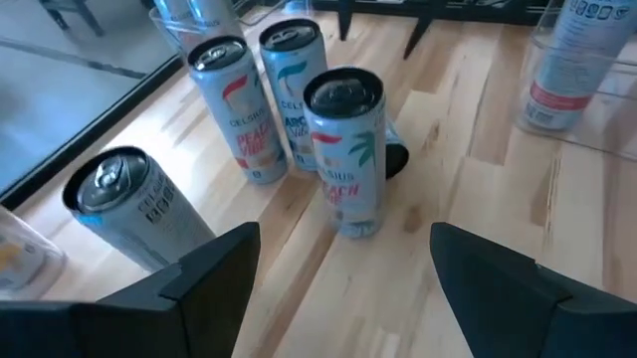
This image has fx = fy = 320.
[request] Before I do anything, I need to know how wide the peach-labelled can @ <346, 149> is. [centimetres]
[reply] 5.0 cm
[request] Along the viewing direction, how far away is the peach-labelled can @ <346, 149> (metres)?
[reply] 0.219 m
